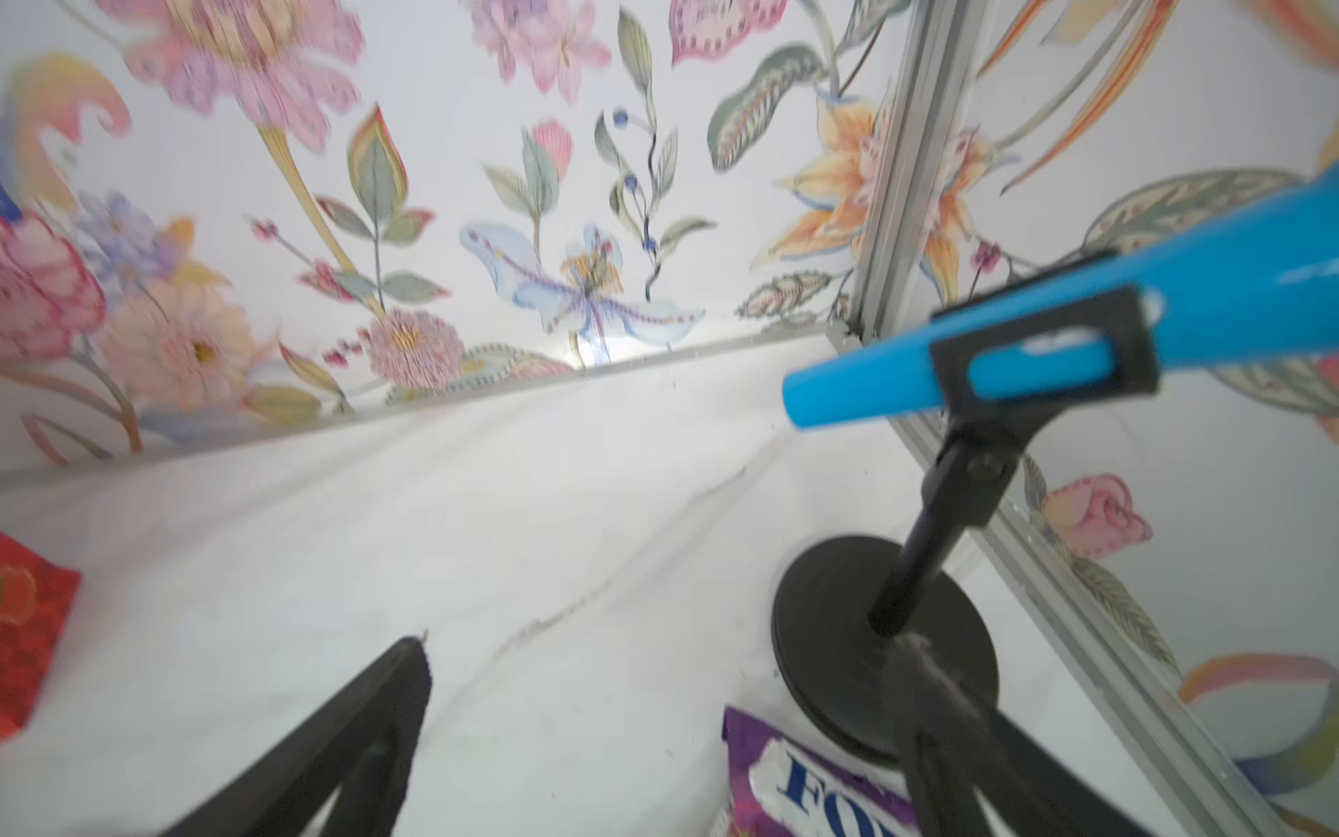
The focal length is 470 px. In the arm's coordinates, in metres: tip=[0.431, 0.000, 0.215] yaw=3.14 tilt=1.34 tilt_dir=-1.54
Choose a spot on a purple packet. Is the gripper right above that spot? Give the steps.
Purple packet: pixel (796, 784)
Spot straight below the gripper: below the image
Offset right in the image ≈ 0.040 m
Offset up in the image ≈ 0.011 m
Image right, in the arm's axes = (cos(yaw), sin(yaw)) = (cos(3.14), sin(3.14)) = (-1.000, 0.002)
Image up, in the arm's axes = (-sin(yaw), cos(yaw)) = (-0.002, -1.000)
Move = offset right · image right + offset up · image up = 0.040 · (-1.000, 0.002) + 0.011 · (-0.002, -1.000) = (-0.040, -0.011) m
Target = tip + move = (0.431, 0.000) + (-0.040, -0.011) = (0.391, -0.011) m
Distance to move = √((-0.040)² + (-0.011)²) = 0.041 m
Lined up (within 0.02 m)? 0.041 ≥ 0.02, so no
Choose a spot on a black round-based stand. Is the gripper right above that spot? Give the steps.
Black round-based stand: pixel (870, 639)
Spot straight below the gripper: below the image
Offset right in the image ≈ 0.095 m
Offset up in the image ≈ 0.071 m
Image right, in the arm's axes = (cos(yaw), sin(yaw)) = (cos(3.14), sin(3.14)) = (-1.000, 0.002)
Image up, in the arm's axes = (-sin(yaw), cos(yaw)) = (-0.002, -1.000)
Move = offset right · image right + offset up · image up = 0.095 · (-1.000, 0.002) + 0.071 · (-0.002, -1.000) = (-0.095, -0.071) m
Target = tip + move = (0.431, 0.000) + (-0.095, -0.071) = (0.336, -0.071) m
Distance to move = √((-0.095)² + (-0.071)²) = 0.119 m
Lined up (within 0.02 m)? 0.119 ≥ 0.02, so no
